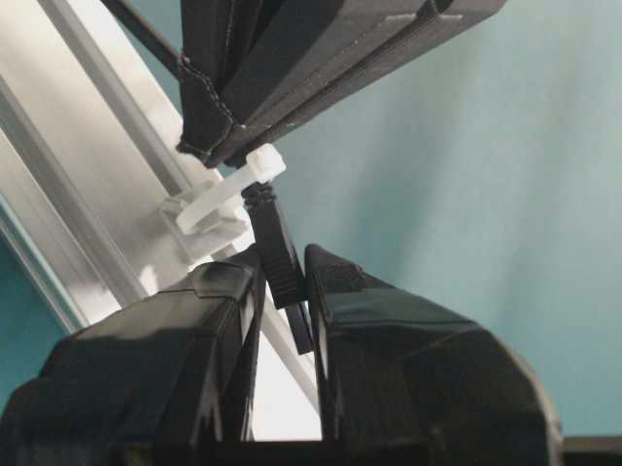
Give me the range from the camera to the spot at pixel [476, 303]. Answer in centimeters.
25.4 centimeters or so.
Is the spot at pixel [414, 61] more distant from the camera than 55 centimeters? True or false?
false
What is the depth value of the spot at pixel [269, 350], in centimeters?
17.8 centimeters, roughly.
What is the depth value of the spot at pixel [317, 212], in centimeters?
Roughly 23.6 centimeters from the viewpoint.
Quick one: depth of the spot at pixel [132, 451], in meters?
About 0.056 meters.
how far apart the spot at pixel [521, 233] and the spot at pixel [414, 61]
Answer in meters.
Best guess: 0.091 meters.
